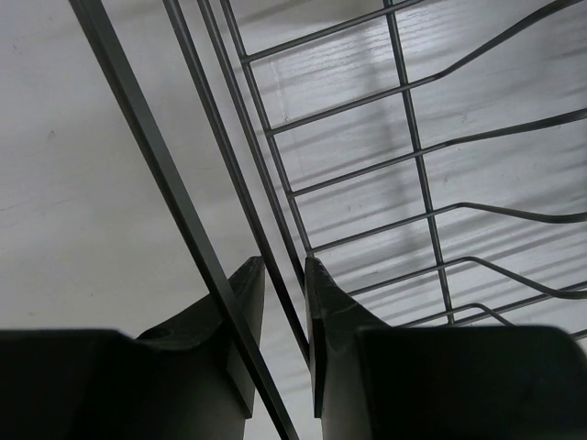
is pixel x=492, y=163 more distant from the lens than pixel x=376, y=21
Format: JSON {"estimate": true}
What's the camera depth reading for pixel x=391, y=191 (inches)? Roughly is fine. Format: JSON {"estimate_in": 8}
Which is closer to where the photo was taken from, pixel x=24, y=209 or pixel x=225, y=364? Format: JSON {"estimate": "pixel x=225, y=364"}
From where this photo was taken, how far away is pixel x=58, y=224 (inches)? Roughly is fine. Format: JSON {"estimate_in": 7}
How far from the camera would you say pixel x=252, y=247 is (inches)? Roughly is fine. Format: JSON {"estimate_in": 8}
